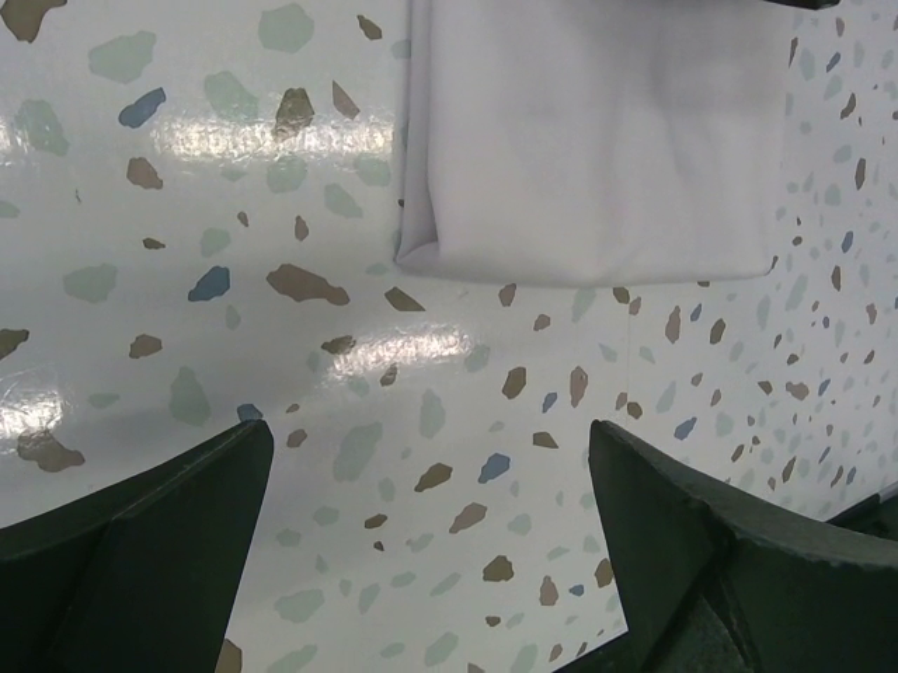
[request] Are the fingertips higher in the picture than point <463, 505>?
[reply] Yes
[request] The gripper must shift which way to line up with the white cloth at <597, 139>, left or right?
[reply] Right
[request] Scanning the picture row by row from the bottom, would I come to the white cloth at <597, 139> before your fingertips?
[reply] No
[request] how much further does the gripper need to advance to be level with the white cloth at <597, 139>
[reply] 14.4 centimeters
